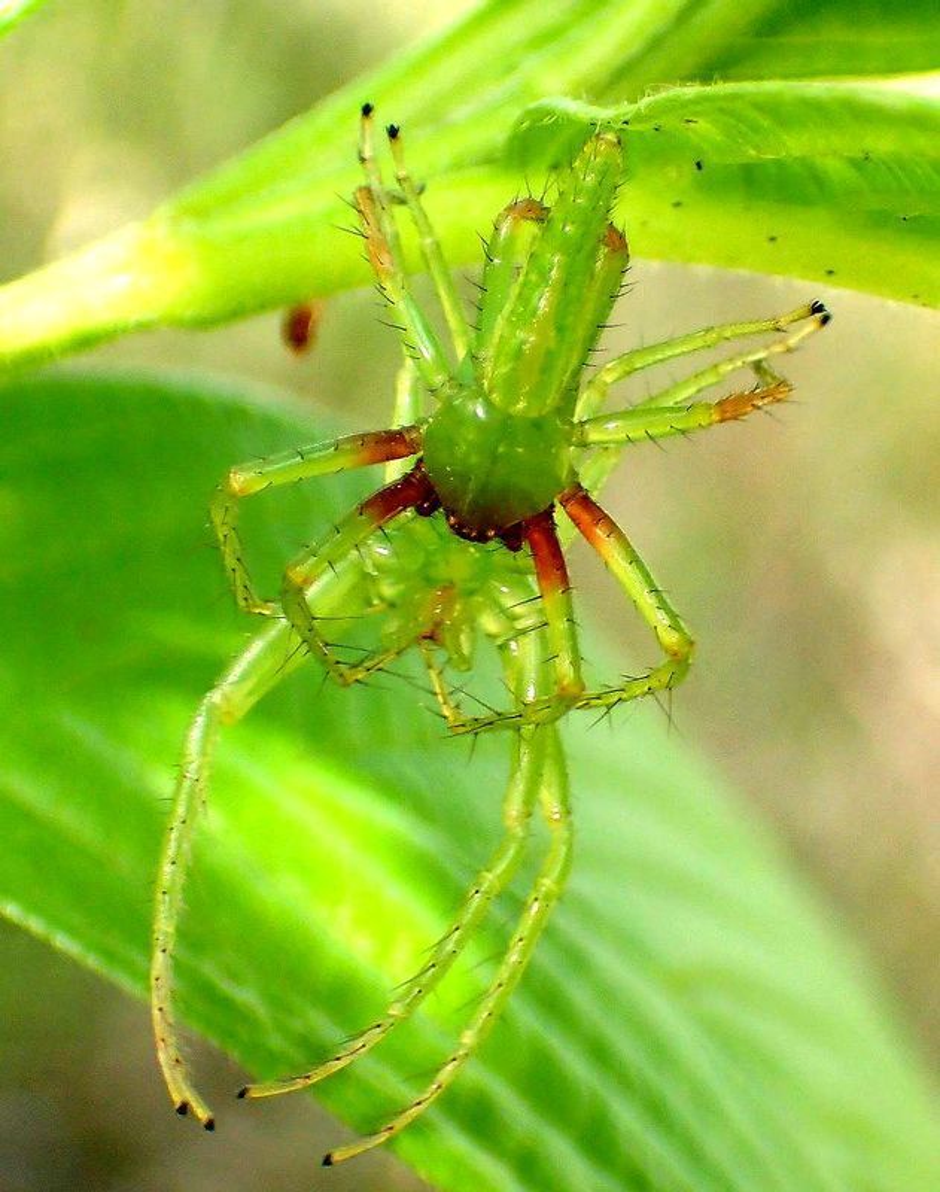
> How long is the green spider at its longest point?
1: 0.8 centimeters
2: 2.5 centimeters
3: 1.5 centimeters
2
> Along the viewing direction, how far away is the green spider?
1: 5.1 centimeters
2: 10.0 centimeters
1
